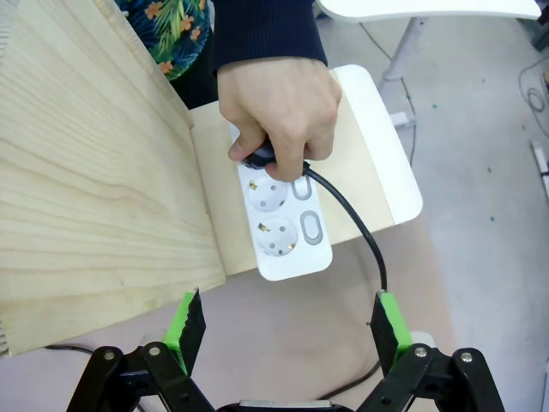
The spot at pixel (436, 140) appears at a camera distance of 131.1 centimeters.
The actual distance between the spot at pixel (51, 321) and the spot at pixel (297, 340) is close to 32.2 centimeters.
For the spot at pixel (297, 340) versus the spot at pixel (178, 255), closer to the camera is the spot at pixel (178, 255).
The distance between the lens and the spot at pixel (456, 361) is 7.9 centimeters.
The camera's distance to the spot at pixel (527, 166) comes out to 126.1 centimeters.
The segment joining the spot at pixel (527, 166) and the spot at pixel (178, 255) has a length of 178.6 centimeters.
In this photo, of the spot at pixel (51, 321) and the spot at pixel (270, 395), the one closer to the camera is the spot at pixel (51, 321).
